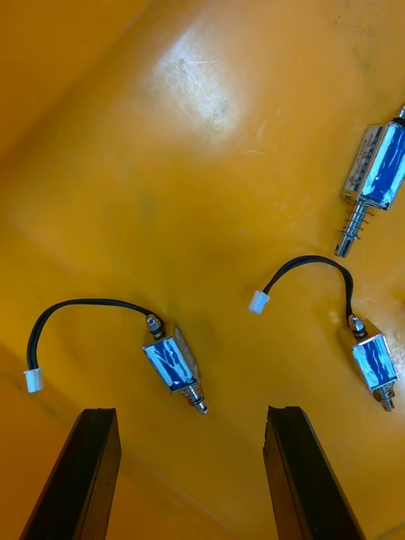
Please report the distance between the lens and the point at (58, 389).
6.6 in
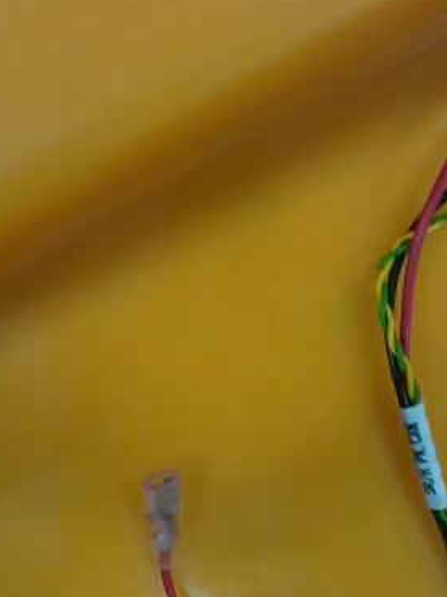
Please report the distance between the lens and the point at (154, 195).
4.6 in
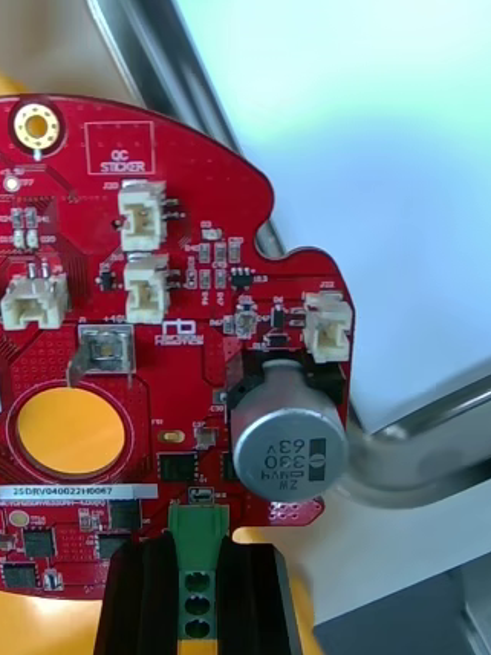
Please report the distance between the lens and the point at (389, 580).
12.2 in
